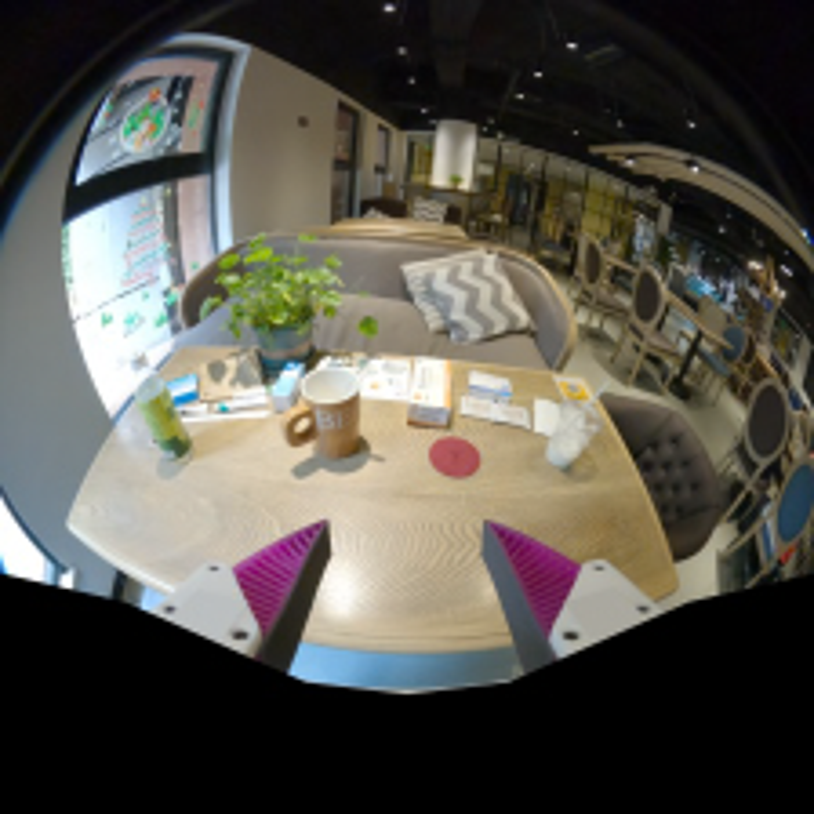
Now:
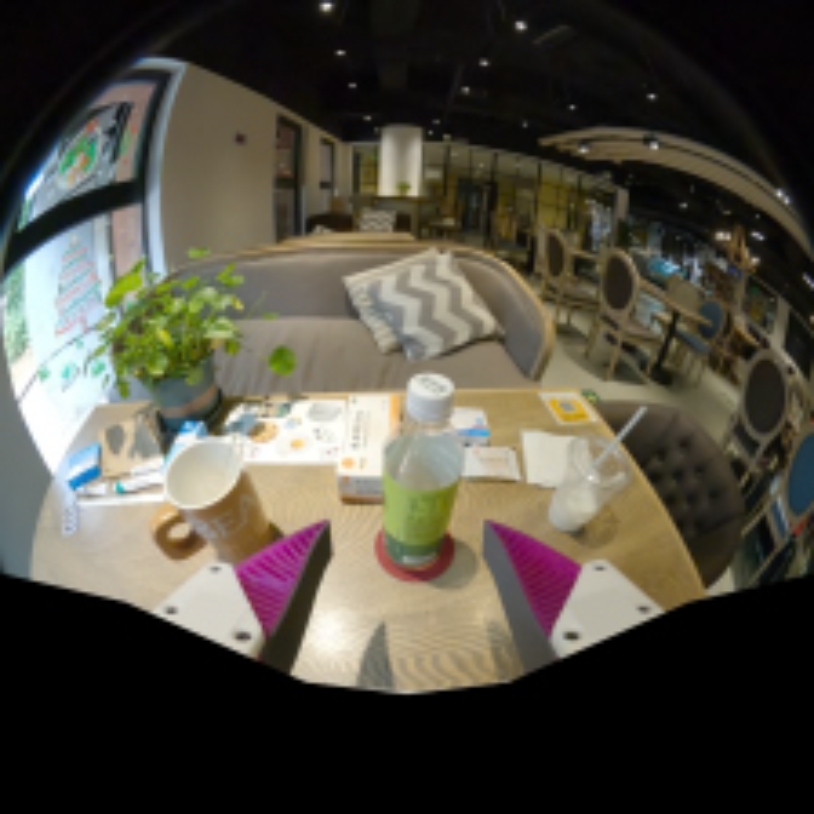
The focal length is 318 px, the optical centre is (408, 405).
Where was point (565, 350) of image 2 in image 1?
[593, 353]
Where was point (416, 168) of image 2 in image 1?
[468, 163]
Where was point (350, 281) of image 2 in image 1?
[407, 269]
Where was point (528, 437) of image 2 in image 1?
[539, 403]
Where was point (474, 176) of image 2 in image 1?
[524, 173]
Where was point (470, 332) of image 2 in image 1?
[507, 324]
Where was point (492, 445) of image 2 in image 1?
[512, 404]
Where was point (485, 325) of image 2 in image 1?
[520, 320]
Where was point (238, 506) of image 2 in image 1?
[352, 407]
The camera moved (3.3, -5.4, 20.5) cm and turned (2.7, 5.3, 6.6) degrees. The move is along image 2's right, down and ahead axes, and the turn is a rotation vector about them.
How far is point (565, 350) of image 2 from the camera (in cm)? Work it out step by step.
In image 1: (593, 353)
Lens distortion: too large to triangulate
Depth by eye ≈ 254.0 cm
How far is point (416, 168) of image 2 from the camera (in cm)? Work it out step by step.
In image 1: (468, 163)
Lens distortion: too large to triangulate
Depth by eye ≈ 391.6 cm
